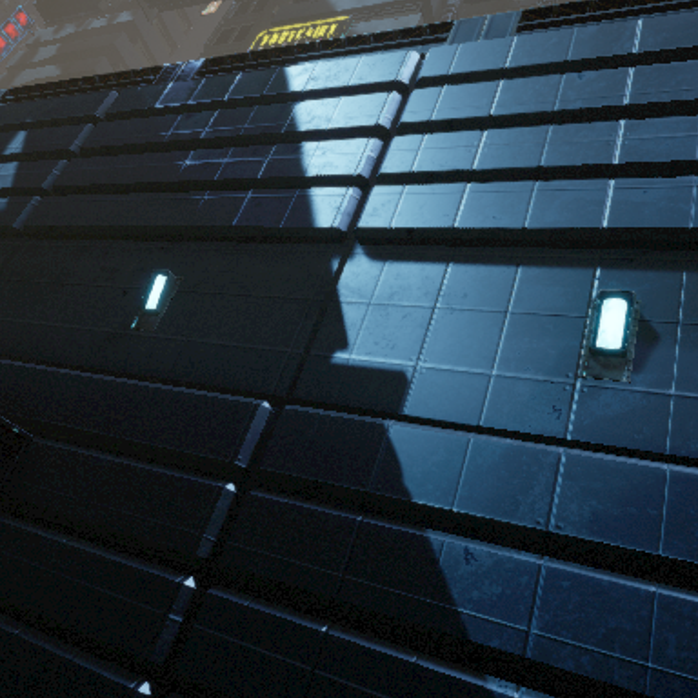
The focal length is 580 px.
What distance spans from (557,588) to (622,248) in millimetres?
3521

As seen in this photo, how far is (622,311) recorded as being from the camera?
18.0ft

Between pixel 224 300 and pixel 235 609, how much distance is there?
3.90 metres

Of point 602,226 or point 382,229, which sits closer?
point 602,226

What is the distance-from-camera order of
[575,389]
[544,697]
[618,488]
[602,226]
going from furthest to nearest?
[602,226]
[575,389]
[618,488]
[544,697]

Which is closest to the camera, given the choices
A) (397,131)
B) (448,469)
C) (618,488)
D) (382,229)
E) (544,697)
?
(544,697)

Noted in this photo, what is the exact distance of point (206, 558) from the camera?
5212 mm

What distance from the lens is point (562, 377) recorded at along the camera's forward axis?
542cm

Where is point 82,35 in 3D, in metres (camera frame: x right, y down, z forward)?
(-21.43, -24.86, 48.31)

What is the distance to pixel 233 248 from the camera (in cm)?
793

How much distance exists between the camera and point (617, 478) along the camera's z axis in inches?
178

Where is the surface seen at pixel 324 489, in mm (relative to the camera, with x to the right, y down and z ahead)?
(-231, 1316, 5256)

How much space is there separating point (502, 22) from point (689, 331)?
20.8 ft

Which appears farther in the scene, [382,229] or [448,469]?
[382,229]

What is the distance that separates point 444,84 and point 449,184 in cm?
214

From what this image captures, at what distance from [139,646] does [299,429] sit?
240 cm

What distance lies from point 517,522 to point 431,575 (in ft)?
2.61

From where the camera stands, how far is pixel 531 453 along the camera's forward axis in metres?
4.85

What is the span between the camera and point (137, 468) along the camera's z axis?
235 inches

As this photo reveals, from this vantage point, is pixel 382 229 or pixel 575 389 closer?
pixel 575 389

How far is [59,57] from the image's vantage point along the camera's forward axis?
154ft

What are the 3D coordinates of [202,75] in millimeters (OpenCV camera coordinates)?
(-2884, -5282, 11805)

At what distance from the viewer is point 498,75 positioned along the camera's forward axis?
26.5ft
